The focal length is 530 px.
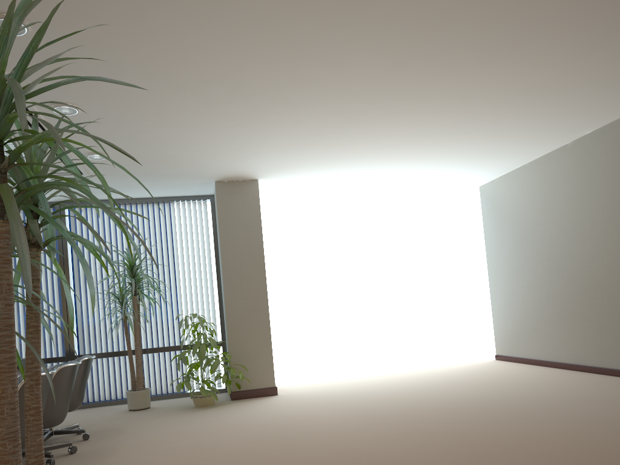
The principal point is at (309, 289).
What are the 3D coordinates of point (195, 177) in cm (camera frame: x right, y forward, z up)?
(-153, 717, 150)

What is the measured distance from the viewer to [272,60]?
405 cm

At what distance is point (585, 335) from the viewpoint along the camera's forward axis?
7045 mm

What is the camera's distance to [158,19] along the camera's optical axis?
3.37m

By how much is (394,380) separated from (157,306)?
147 inches

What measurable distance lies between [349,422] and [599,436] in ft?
7.15

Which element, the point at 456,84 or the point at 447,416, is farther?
the point at 447,416

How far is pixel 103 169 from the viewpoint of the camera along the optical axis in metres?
6.43

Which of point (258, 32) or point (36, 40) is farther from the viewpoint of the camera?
point (258, 32)

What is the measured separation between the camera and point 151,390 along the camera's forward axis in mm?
8048

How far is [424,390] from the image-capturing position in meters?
6.72

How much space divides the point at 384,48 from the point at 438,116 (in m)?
1.77

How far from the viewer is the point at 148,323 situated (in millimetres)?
8069

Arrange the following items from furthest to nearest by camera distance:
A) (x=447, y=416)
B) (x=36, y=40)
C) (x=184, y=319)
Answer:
(x=184, y=319)
(x=447, y=416)
(x=36, y=40)

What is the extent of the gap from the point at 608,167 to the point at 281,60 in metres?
4.48

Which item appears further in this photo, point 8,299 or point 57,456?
point 57,456

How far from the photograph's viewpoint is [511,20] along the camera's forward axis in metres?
3.77

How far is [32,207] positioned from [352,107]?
421cm

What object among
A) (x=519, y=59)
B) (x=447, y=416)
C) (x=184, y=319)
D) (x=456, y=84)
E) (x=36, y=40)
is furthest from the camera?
(x=184, y=319)

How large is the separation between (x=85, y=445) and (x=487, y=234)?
706 centimetres

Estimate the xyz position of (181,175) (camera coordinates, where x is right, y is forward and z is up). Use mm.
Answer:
(-1676, 6988, 1492)

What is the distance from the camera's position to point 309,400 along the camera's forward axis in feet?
22.2

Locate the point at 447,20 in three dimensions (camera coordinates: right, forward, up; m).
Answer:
(0.95, 3.68, 1.86)
